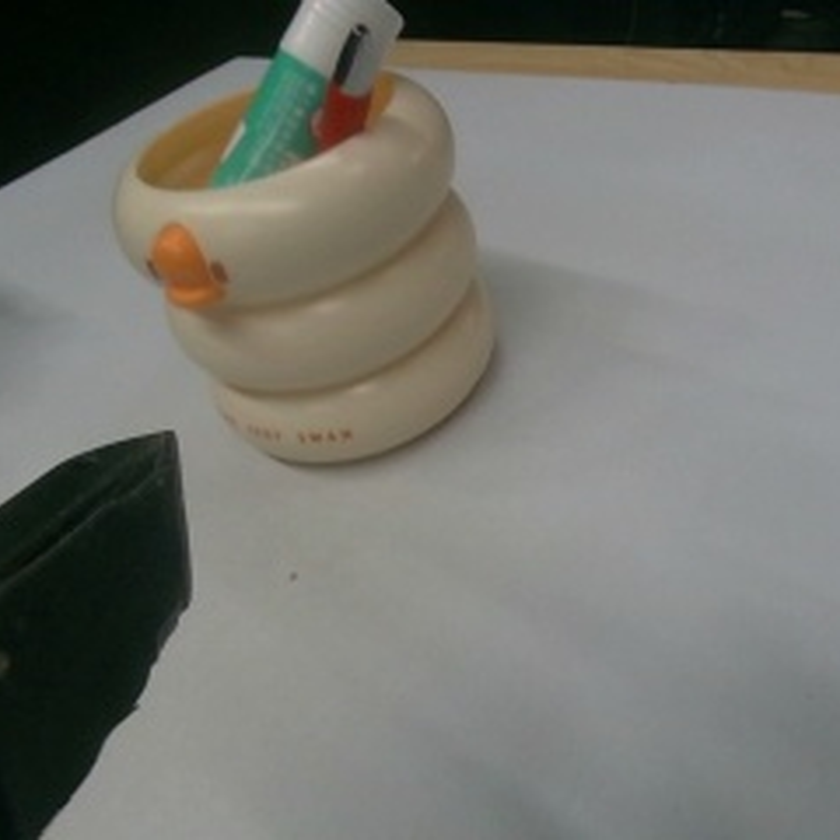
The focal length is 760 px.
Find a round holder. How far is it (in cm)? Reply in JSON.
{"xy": [313, 264], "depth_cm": 19.8}
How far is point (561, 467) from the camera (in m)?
0.235
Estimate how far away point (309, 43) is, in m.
0.186
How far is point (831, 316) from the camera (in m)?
0.259
